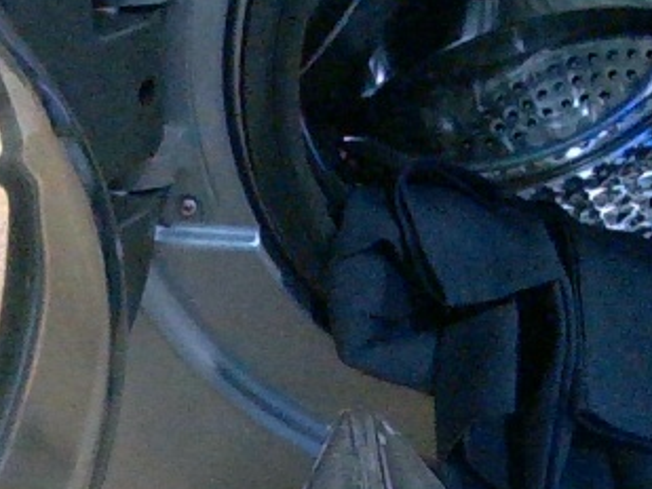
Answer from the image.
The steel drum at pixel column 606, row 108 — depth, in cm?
About 88.0 cm
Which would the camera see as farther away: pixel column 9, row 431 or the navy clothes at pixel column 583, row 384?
The navy clothes at pixel column 583, row 384
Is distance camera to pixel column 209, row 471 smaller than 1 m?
Yes
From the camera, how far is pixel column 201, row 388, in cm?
About 48.4 cm
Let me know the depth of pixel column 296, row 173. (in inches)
About 17.0 in
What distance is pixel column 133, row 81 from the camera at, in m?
About 0.341 m
